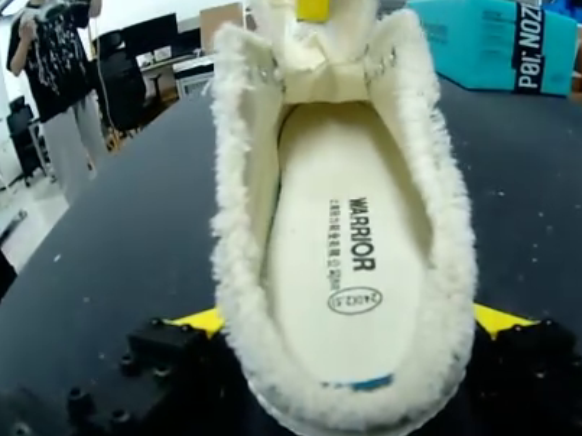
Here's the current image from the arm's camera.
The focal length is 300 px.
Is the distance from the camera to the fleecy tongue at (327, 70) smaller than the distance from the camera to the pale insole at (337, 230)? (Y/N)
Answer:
N.
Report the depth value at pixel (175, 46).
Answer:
About 2.566m.
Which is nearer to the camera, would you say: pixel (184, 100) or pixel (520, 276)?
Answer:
Pixel (520, 276).
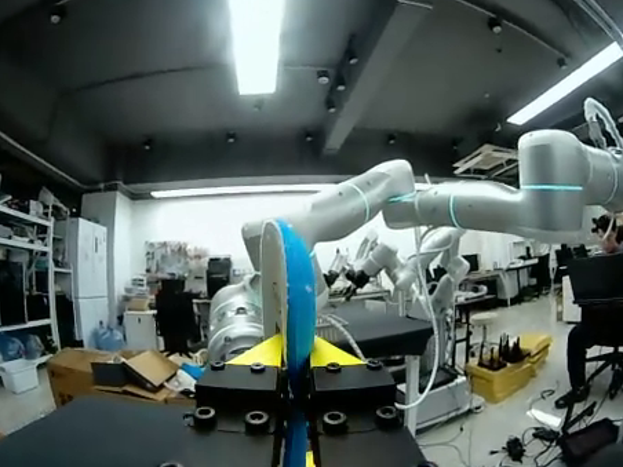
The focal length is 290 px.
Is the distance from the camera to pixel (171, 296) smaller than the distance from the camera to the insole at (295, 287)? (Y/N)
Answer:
N.
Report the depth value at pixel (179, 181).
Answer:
About 4.361m.
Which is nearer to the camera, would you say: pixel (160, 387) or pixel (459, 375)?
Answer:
Pixel (160, 387).
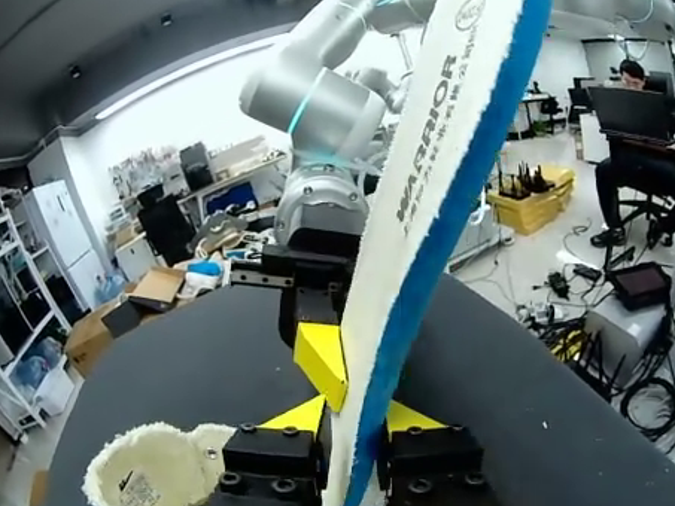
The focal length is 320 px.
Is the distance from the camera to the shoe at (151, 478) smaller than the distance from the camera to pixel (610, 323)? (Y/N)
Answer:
Y.
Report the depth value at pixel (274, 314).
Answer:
About 0.443m.
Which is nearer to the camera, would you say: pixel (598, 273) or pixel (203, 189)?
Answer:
Pixel (598, 273).
